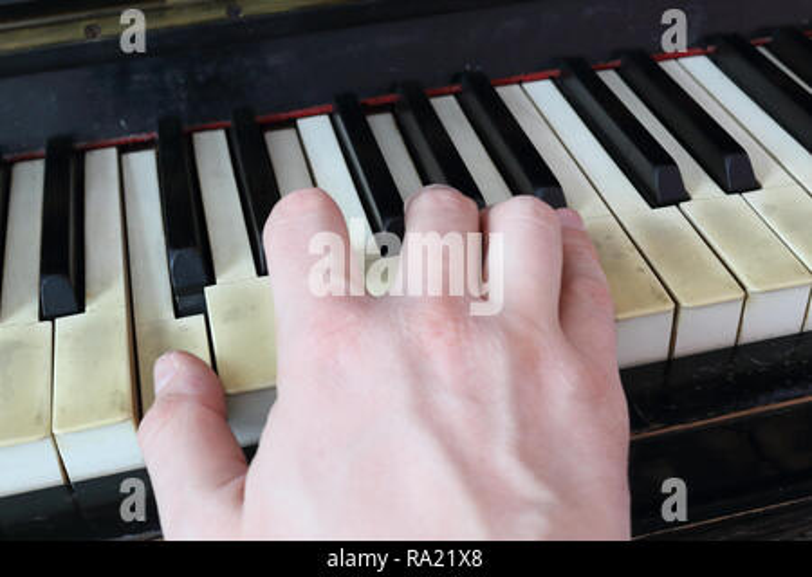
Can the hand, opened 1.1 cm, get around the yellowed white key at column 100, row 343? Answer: no
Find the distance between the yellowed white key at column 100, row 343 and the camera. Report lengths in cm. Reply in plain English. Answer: It's 53.9 cm away.
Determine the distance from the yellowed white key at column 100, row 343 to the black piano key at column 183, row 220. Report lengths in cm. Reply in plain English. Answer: 7.5 cm
